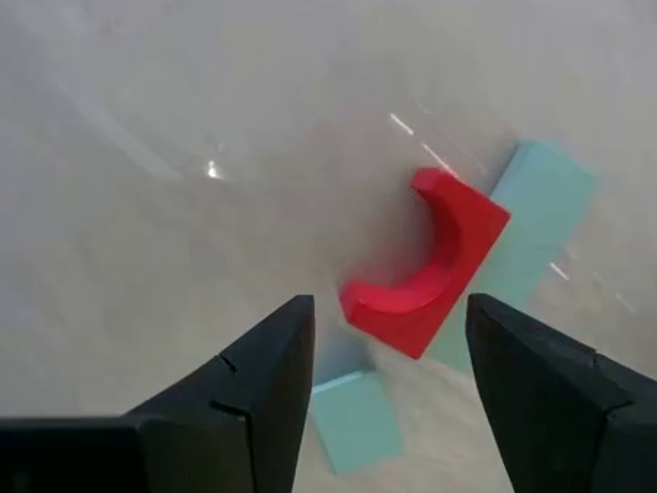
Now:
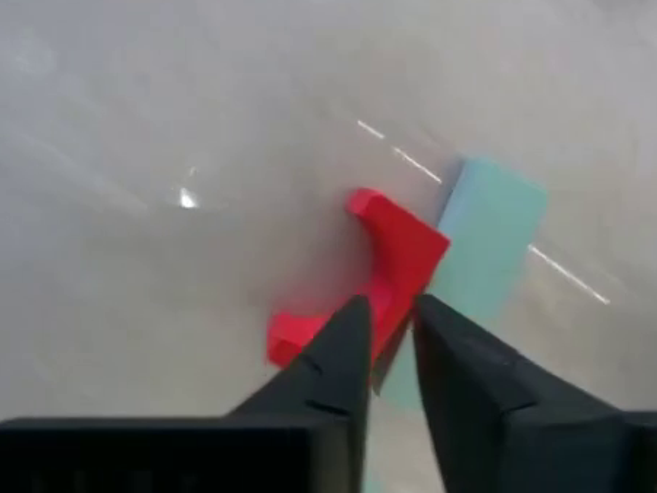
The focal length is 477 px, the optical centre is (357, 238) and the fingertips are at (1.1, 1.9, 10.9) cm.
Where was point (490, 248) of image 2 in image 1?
[534, 229]
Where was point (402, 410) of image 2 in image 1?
[448, 372]
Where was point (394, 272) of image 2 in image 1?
[458, 248]
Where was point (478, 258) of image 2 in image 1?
[522, 237]
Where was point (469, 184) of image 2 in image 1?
[523, 165]
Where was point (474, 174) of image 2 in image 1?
[528, 155]
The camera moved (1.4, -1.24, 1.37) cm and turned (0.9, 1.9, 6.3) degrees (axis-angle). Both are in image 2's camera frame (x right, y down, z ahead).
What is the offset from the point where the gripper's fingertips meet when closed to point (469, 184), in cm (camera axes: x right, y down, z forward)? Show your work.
In image 1: (523, 165)
Lens distortion: small
With the camera's turn undone = (523, 165) rotated by (-0.9, -1.9, -6.3) degrees = (497, 157)
Disparity in x = 497 - 469 = 28 px
Pixels from centre = 497 - 357 = 140 px
Depth = (focal length * move right - pixels from centre * move ahead) / disparity = (477 * 1.4 - 140 * 1.37) / 28 = (667.8 - 191.8) / 28 = 476 / 28 = 17.0 cm
Right of the camera = (x - centre x) * depth / focal length = (469 - 357) * 17.0 / 477 = 4.0 cm
Down from the camera = (y - centre y) * depth / focal length = (184 - 238) * 17.0 / 477 = -1.9 cm
From the fingertips = (right, down, depth) - fingertips = (4.0, -1.9, 17.0) - (1.1, 1.9, 10.9) = (2.9, -3.8, 6.1) cm
If I closed now, would that point be between the fingertips? no
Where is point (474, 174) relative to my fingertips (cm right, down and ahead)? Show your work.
In image 1: (528, 155)
Lens distortion: small
With the camera's turn undone = (528, 155) rotated by (-0.9, -1.9, -6.3) degrees = (500, 146)
Disparity in y = 146 - 174 = -28 px
Pixels from centre = 146 - 238 = -92 px
Depth = (focal length * move down - pixels from centre * move ahead) / disparity = (477 * (-1.24) - (-92) * 1.37) / (-28) = (-591.48 - (-126.04)) / (-28) = -465.44 / (-28) = 16.6 cm
Right of the camera = (x - centre x) * depth / focal length = (474 - 357) * 16.6 / 477 = 4.1 cm
Down from the camera = (y - centre y) * depth / focal length = (174 - 238) * 16.6 / 477 = -2.2 cm
From the fingertips = (right, down, depth) - fingertips = (4.1, -2.2, 16.6) - (1.1, 1.9, 10.9) = (3.0, -4.1, 5.7) cm
If I closed now, would that point be between the fingertips? no
